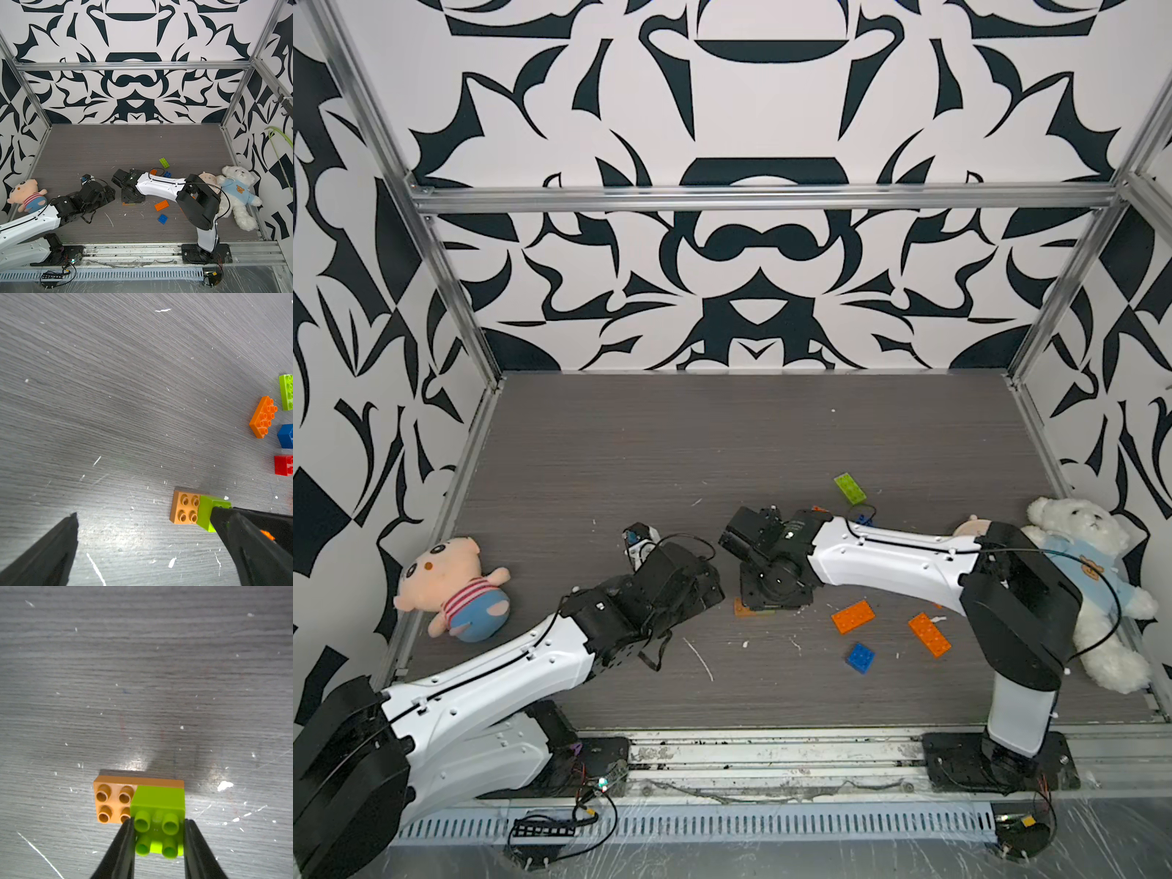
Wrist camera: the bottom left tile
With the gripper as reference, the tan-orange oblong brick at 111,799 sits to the left.
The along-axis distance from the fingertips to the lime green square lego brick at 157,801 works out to 0.7 cm.
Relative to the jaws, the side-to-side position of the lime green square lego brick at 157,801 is 0.5 cm left.
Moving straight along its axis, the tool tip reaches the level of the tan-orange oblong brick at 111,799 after 2.0 cm.
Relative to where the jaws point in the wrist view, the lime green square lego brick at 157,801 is 1.1 cm up.
